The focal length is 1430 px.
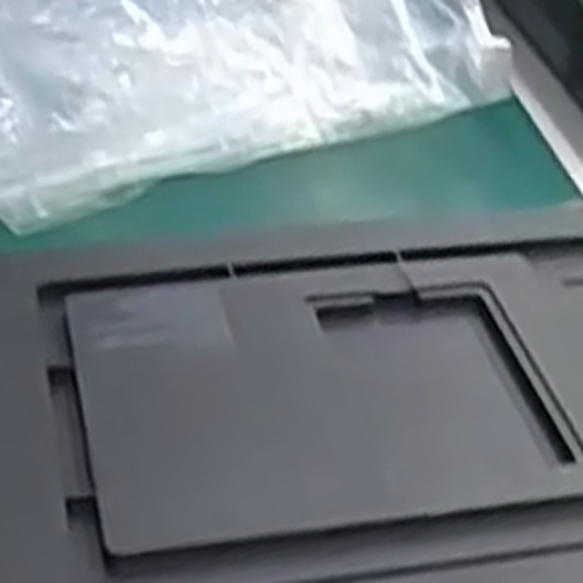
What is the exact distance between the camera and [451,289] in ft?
2.023

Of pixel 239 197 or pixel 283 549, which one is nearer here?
pixel 283 549

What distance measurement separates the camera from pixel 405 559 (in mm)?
492

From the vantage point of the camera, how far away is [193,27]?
0.831m

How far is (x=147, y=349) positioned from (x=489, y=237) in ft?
0.563

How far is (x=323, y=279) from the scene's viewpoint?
61.4cm

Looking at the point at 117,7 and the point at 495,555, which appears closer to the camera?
the point at 495,555

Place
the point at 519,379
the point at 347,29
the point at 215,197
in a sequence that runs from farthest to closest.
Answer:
the point at 347,29
the point at 215,197
the point at 519,379

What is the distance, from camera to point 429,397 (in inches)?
22.02

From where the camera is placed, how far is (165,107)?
0.756 meters

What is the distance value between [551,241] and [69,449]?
9.89 inches

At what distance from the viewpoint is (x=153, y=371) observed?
0.556 metres

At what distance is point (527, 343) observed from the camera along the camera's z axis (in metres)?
0.598

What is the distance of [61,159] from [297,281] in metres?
0.169

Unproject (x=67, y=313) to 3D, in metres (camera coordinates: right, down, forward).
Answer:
(-0.093, 0.009, 0.594)

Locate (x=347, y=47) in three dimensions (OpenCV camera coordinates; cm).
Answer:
(3.2, -13.8, 80.2)

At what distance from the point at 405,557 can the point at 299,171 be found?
0.302 m

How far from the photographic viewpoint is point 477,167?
0.777 m

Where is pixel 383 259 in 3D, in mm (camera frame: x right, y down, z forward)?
(40, -14, 622)

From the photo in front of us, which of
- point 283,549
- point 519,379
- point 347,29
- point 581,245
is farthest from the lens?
point 347,29

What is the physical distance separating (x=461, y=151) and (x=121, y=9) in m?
0.225

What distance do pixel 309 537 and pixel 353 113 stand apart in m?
0.315
